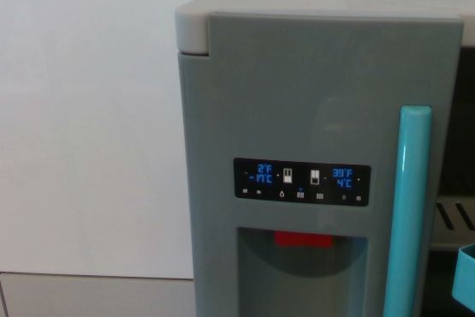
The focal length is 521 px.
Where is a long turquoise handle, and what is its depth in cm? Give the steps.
Position in the image: (404, 242)
Edges: (390, 242), (420, 244)
Span in the image = √((420 - 390)² + (244 - 242)²) = 30 px
True span ≈ 1.9 cm
Depth = focal length × true span / span in the image = 521 × 1.9 / 30 = 33.0 cm
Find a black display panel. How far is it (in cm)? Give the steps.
Position in the image: (301, 181)
Edges: (234, 178), (369, 186)
Span in the image = √((369 - 234)² + (186 - 178)²) = 135 px
True span ≈ 8.9 cm
Depth = focal length × true span / span in the image = 521 × 8.9 / 135 = 34.3 cm
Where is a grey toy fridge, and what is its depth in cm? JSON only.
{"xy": [316, 80], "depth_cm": 31.4}
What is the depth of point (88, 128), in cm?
57.4
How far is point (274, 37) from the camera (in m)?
0.306
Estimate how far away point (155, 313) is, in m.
0.649
